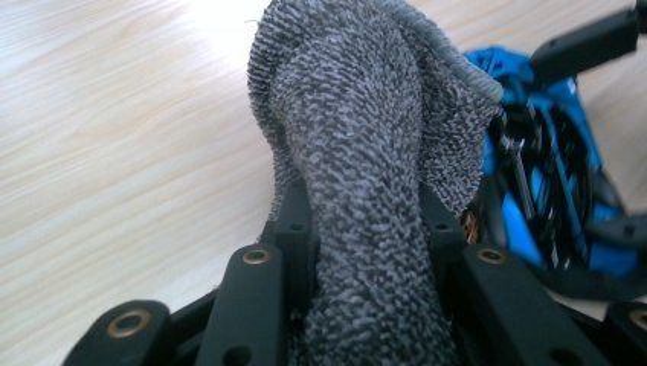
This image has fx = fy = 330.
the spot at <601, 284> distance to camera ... 4.8 in
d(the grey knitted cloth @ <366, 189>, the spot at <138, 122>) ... 6.5 in
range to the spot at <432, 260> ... 2.8 in
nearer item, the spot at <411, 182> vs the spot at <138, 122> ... The spot at <411, 182>
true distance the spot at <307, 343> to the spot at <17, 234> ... 6.6 in
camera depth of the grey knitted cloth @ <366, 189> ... 2.9 in
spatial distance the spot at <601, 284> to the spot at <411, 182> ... 3.9 in
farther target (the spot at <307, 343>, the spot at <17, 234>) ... The spot at <17, 234>
